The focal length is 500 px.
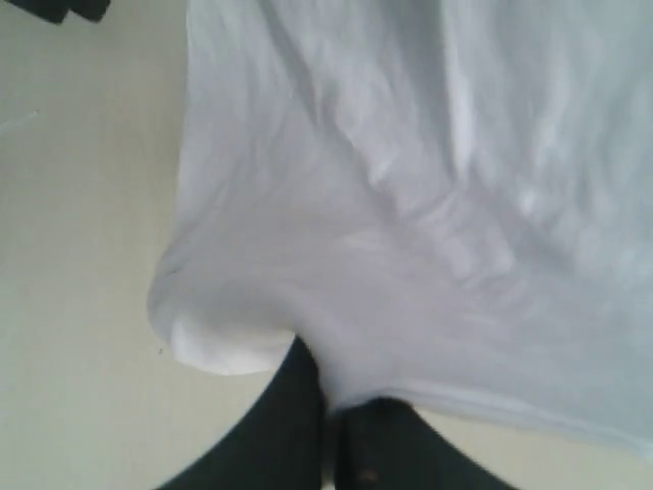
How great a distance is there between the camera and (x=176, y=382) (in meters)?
0.357

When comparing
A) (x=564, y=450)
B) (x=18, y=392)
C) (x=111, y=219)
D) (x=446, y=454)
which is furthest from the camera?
(x=111, y=219)

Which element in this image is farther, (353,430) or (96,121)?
(96,121)

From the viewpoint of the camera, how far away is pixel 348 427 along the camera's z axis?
79 mm

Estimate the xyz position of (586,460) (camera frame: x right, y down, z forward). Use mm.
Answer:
(156, 141, 304)

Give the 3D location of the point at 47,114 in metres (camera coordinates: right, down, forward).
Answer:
(-0.267, -0.106, 0.488)

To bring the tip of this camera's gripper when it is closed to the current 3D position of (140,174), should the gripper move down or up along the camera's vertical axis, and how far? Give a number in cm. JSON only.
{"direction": "up", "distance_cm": 8.1}

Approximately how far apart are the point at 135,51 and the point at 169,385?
0.328 m

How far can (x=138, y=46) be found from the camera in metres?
0.490

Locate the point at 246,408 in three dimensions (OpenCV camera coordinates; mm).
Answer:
(-54, 127, 350)

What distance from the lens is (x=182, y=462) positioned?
0.325m

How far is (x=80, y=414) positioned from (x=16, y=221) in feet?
0.715

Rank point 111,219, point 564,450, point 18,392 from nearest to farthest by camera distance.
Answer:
point 564,450 < point 18,392 < point 111,219

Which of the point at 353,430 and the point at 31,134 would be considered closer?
the point at 353,430

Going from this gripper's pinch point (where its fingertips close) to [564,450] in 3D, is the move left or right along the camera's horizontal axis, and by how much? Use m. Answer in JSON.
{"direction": "right", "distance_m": 0.144}

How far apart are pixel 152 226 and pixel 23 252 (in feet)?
0.392

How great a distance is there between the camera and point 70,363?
38.4 centimetres

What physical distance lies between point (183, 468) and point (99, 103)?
1.127 ft

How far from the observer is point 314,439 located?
0.252 ft

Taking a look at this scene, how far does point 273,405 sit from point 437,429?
0.891 ft

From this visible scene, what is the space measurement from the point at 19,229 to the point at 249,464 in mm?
492

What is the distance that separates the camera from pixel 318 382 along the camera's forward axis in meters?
0.092

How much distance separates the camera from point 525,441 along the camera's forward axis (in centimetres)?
31.4

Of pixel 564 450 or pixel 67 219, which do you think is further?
pixel 67 219

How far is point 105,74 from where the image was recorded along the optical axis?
0.500 m

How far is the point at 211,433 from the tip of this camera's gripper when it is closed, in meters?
0.251

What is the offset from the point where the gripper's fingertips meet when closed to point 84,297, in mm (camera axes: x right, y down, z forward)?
(-201, 26, 300)
